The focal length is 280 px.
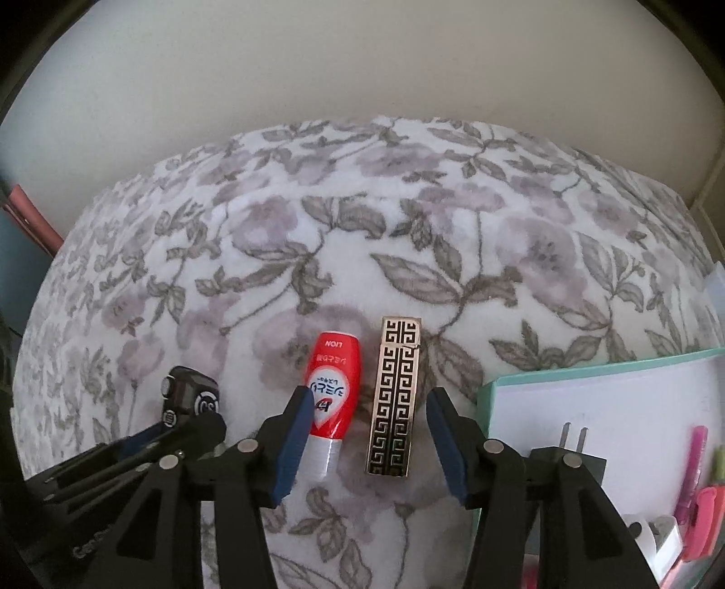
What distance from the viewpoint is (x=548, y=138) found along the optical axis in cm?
22.9

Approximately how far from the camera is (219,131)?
324 mm

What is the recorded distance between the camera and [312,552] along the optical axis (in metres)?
0.108

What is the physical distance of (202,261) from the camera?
199 mm

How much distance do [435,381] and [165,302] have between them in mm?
216

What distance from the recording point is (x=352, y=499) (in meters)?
0.120

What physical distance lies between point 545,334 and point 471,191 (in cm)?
12.5

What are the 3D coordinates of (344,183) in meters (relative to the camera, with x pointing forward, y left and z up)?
(0.214, 0.020, 0.114)

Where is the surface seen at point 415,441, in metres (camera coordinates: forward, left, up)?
(0.129, -0.024, -0.061)

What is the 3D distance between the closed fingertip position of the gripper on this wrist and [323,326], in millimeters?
53

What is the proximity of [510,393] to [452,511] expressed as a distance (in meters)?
0.068

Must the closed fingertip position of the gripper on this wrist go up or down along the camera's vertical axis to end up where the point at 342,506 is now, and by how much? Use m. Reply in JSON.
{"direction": "down", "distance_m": 0.059}

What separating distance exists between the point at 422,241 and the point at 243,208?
15.9cm

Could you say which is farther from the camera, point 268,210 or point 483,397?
point 268,210

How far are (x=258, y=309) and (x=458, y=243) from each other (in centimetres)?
13.8

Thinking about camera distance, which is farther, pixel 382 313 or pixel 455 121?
pixel 455 121

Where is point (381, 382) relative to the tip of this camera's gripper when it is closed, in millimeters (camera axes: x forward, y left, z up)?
(1, -5, 7)

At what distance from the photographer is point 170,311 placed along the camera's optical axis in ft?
0.606

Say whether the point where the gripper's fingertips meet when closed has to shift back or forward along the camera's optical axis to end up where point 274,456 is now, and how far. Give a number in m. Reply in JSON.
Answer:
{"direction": "back", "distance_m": 0.055}

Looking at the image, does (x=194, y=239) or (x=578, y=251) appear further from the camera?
(x=194, y=239)

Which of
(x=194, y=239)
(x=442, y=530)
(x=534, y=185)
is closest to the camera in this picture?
(x=442, y=530)

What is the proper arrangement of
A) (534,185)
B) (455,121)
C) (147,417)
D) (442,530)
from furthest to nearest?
(455,121)
(534,185)
(147,417)
(442,530)

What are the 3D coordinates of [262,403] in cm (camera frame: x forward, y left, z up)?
(14.7, 6.0, -4.8)

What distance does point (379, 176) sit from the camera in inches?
8.40

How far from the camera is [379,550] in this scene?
106mm

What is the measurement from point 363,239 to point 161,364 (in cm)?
17.7

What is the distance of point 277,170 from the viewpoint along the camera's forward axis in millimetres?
242
